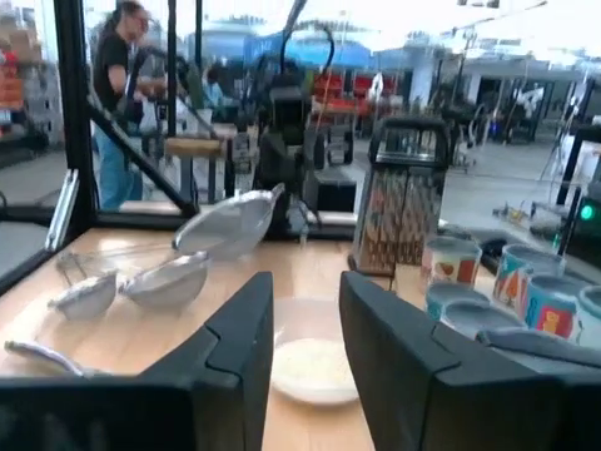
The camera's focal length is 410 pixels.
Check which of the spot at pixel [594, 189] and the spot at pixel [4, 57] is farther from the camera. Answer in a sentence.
From the camera's viewpoint, the farther of the spot at pixel [594, 189] and the spot at pixel [4, 57] is the spot at pixel [594, 189].
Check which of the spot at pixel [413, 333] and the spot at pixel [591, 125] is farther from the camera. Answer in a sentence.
From the camera's viewpoint, the farther of the spot at pixel [413, 333] and the spot at pixel [591, 125] is the spot at pixel [591, 125].
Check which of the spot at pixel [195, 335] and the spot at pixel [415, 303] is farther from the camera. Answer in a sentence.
From the camera's viewpoint, the farther of the spot at pixel [195, 335] and the spot at pixel [415, 303] is the spot at pixel [415, 303].
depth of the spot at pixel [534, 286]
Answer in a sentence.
The estimated depth of the spot at pixel [534, 286] from the camera is 407 millimeters.
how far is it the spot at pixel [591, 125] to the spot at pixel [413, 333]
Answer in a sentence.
distance from the spot at pixel [591, 125] to the spot at pixel [413, 333] is roughly 4531 millimeters
